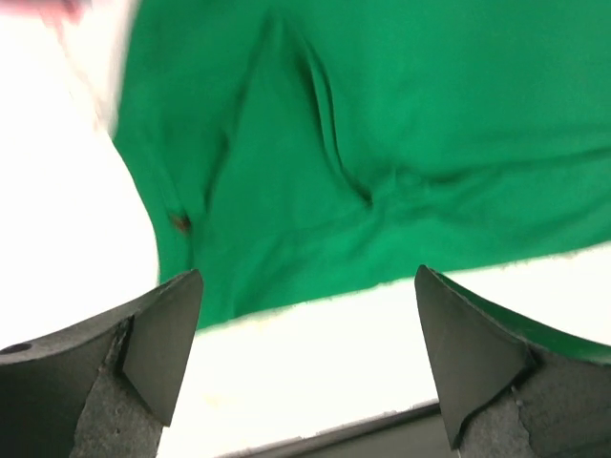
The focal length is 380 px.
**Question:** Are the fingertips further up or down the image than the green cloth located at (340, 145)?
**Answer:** Down.

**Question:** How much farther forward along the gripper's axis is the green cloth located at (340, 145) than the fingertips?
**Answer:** 17.3 cm.

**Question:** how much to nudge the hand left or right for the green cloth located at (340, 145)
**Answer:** Right by 2.7 cm.

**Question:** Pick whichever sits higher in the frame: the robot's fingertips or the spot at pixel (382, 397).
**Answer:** The robot's fingertips.

